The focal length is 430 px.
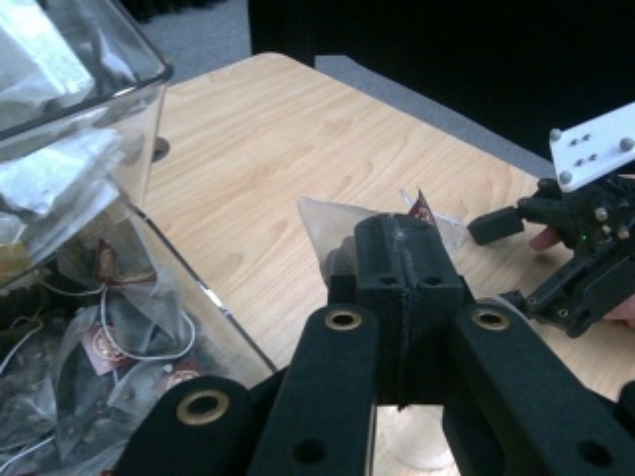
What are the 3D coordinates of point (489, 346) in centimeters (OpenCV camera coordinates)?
(2.7, 1.7, 6.6)

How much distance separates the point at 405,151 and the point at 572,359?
25.0cm

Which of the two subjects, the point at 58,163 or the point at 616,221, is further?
the point at 616,221

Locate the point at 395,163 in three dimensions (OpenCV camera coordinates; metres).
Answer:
(0.079, -0.075, 0.426)

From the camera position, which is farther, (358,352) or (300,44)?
(300,44)

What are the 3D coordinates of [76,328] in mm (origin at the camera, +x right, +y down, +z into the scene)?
(-98, 37, 183)

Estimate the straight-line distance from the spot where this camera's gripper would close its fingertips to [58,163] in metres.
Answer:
0.10

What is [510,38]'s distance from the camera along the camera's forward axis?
872 millimetres

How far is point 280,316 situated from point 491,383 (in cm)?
24.7

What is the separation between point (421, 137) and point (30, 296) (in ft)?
1.24

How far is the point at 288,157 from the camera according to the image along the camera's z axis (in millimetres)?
424

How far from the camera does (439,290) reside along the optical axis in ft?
0.26

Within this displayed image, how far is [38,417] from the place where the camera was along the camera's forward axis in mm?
170

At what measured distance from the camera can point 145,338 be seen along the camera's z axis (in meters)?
0.19

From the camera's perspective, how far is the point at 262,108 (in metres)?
0.48

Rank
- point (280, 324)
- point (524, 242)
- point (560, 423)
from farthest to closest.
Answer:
point (524, 242), point (280, 324), point (560, 423)

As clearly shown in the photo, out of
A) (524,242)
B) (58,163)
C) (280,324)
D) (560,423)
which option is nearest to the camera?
(560,423)

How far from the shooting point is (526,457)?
0.05m

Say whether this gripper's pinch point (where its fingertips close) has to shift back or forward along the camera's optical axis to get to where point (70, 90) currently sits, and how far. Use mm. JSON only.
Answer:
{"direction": "forward", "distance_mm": 18}

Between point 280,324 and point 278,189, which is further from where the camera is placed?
point 278,189

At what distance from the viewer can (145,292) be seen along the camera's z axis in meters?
0.18

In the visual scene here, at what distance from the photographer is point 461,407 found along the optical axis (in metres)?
0.07

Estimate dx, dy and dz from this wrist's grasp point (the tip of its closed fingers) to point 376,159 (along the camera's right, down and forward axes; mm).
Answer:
(40, -85, 318)

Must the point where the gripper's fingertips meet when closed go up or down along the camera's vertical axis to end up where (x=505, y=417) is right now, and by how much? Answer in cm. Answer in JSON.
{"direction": "down", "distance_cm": 1.7}

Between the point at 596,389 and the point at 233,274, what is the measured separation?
0.857ft

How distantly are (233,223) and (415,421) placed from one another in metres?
0.21
